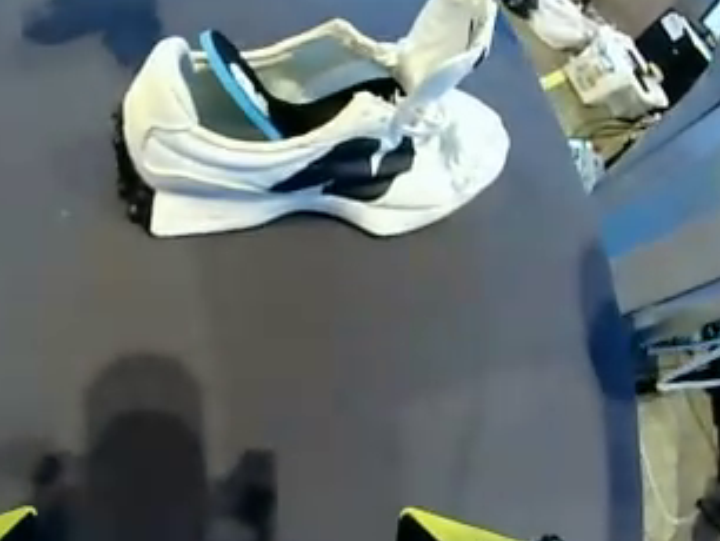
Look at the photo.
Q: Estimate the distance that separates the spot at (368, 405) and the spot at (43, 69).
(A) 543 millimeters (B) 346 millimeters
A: (B) 346 millimeters
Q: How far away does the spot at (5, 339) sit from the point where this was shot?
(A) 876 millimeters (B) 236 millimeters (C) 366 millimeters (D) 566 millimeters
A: (B) 236 millimeters
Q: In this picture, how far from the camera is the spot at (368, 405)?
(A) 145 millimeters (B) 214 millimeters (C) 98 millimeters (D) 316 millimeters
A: (D) 316 millimeters
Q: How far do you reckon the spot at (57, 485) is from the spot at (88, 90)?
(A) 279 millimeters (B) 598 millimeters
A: (A) 279 millimeters
